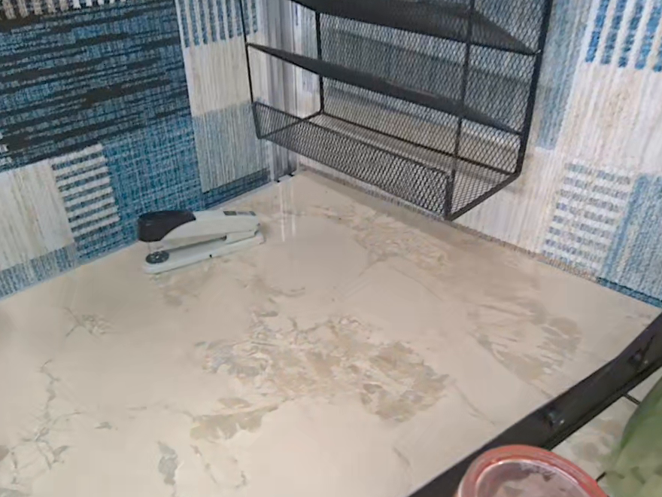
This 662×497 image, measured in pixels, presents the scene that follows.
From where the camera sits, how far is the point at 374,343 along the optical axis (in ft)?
1.59

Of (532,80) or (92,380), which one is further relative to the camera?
(532,80)

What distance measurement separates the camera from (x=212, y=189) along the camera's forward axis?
2.700ft

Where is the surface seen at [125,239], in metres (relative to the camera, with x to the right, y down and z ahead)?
(-0.307, -0.011, 0.734)

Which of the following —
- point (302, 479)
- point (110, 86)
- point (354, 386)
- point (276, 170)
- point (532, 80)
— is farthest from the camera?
point (276, 170)

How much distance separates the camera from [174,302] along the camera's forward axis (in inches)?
21.32

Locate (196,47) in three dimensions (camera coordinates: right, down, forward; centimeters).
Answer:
(-19.1, -25.5, 73.0)

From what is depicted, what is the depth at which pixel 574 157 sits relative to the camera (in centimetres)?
58.7

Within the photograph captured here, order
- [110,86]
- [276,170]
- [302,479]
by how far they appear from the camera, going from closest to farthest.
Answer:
[302,479]
[110,86]
[276,170]

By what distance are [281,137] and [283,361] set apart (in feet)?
1.06

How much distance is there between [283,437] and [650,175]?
431 mm

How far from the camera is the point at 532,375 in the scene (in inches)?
17.78

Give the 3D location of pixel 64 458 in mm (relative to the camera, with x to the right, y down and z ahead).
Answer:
(-211, 153, 365)

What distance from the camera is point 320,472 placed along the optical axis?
36.1 centimetres

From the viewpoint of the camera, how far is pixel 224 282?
57.2 centimetres

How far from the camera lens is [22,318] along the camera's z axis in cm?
51.6

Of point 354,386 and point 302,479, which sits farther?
point 354,386

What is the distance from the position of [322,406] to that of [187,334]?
16.4cm

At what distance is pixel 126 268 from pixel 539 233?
0.49 meters

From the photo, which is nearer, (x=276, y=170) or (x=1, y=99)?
(x=1, y=99)

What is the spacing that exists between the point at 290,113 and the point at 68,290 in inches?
16.68

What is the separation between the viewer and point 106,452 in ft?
1.22

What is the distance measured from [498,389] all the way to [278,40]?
1.913ft
